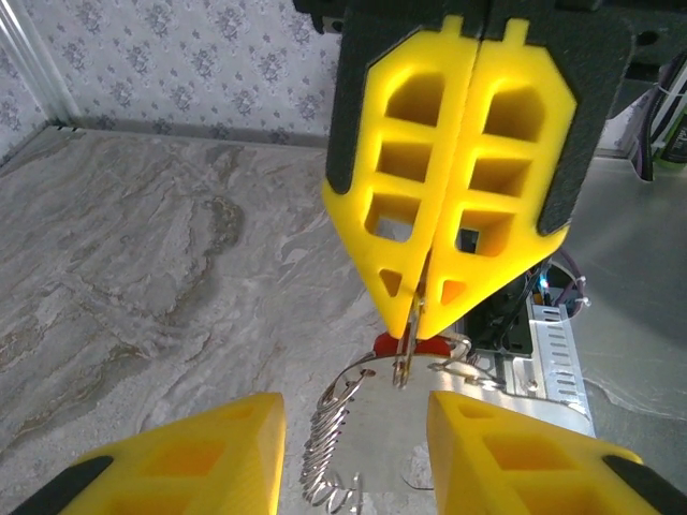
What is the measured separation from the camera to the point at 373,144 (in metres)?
0.085

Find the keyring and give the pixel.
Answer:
(327, 435)

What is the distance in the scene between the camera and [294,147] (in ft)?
2.295

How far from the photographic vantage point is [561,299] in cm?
49.9

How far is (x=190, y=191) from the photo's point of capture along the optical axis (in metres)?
0.628

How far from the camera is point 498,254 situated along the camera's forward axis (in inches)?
3.43

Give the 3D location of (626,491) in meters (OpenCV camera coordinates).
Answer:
(0.037, 0.031, 0.055)

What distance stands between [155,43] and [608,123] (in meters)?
0.747

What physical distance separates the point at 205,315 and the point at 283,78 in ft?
1.400

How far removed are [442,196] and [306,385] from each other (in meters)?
0.375

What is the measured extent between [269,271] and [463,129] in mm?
462

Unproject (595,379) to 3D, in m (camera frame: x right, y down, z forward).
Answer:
(0.255, 0.125, 0.431)

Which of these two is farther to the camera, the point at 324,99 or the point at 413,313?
the point at 324,99

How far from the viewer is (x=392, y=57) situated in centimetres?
8.0

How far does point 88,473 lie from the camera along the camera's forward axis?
6.1 cm

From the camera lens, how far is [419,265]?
0.090 metres

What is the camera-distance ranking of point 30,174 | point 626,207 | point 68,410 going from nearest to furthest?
point 68,410 → point 626,207 → point 30,174

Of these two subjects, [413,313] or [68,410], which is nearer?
[413,313]
